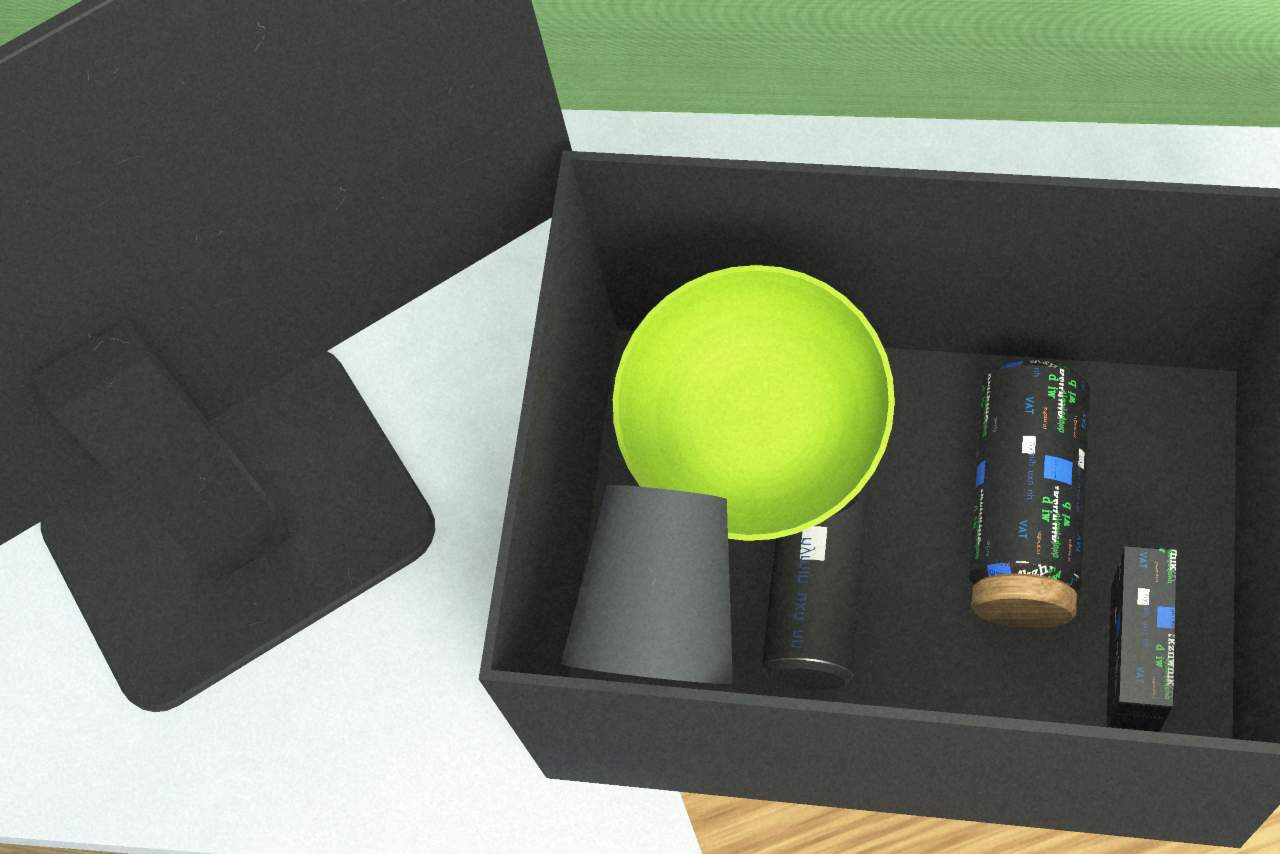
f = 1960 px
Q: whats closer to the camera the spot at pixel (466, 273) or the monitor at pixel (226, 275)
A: The monitor at pixel (226, 275)
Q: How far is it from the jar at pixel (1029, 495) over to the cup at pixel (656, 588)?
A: 28.0 cm
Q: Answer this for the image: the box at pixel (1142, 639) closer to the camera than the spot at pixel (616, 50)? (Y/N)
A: Y
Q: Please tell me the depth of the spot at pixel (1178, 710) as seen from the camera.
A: 113.8 cm
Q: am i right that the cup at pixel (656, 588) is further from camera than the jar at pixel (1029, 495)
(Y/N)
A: N
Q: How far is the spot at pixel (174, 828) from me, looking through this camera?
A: 117.9 cm
